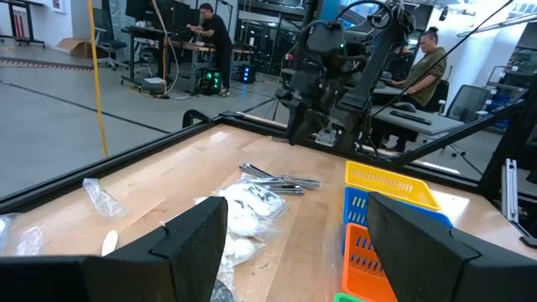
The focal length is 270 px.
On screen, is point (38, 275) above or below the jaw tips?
below

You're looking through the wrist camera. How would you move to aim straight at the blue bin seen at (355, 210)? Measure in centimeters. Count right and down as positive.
[12.3, 17.5]

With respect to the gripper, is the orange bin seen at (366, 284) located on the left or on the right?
right

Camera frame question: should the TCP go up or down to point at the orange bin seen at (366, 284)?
down

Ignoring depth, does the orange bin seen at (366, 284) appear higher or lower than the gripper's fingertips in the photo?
lower

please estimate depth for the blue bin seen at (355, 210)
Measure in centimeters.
43.1

